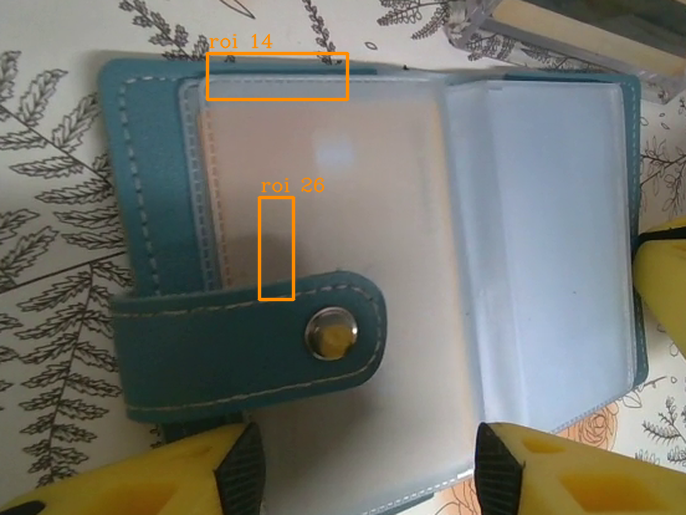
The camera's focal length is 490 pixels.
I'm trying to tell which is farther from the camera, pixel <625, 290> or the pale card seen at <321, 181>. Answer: Pixel <625, 290>.
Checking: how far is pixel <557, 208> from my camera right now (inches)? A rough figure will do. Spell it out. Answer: Five inches.
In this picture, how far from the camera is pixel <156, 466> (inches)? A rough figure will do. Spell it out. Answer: Three inches.
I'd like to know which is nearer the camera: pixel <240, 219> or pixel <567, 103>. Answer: Pixel <240, 219>.
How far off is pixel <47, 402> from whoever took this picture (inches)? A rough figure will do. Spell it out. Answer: Three inches.
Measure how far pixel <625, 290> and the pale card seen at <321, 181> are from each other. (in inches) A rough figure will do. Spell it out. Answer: Four inches.
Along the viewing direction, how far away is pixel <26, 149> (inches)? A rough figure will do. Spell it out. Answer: Three inches.
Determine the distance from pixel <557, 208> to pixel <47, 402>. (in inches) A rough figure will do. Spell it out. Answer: Five inches.
